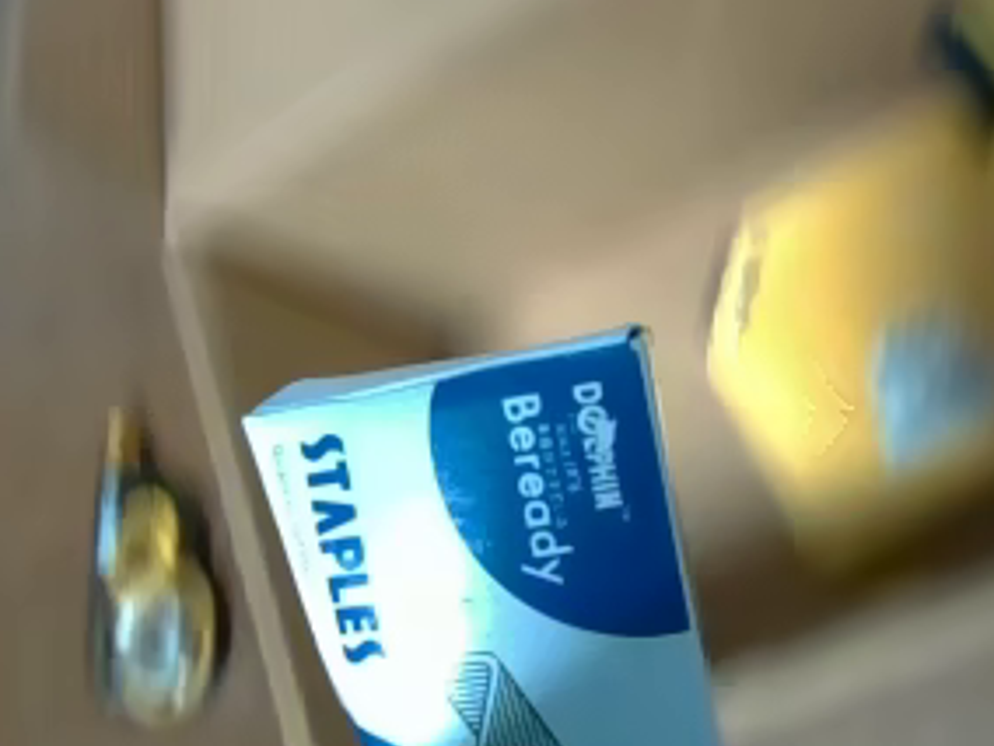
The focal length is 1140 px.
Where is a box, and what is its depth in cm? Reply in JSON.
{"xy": [456, 474], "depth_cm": 8.0}
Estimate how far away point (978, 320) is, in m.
0.243
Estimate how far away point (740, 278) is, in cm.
26.9
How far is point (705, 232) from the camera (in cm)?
29.5
